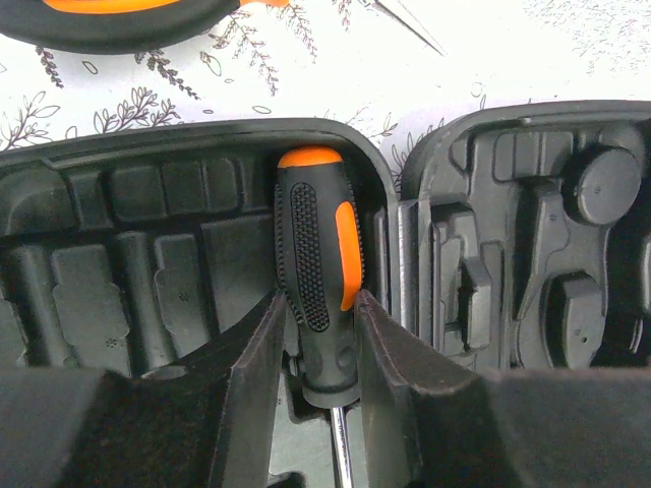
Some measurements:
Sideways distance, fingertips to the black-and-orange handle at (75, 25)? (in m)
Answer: 0.069 m left
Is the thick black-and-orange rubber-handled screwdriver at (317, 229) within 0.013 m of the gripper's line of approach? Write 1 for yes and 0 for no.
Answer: 0
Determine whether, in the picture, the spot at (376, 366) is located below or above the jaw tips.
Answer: below
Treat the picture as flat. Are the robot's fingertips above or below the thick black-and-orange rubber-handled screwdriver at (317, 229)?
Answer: below
